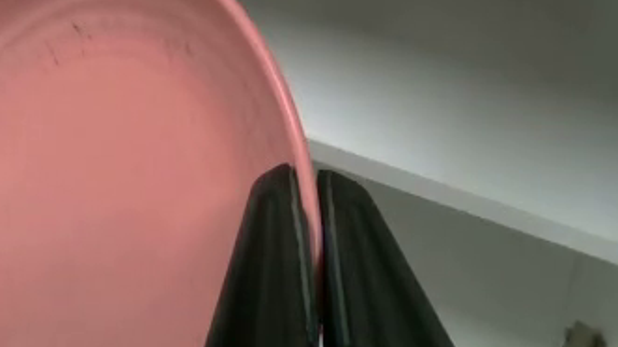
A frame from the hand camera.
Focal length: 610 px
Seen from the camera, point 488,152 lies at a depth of 31.5 centimeters.
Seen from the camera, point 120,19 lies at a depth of 16.4 centimeters.
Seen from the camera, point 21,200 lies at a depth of 18.2 centimeters.
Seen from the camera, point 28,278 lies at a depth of 17.8 centimeters.
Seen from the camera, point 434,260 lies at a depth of 58.6 centimeters.
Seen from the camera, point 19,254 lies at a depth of 18.1 centimeters.
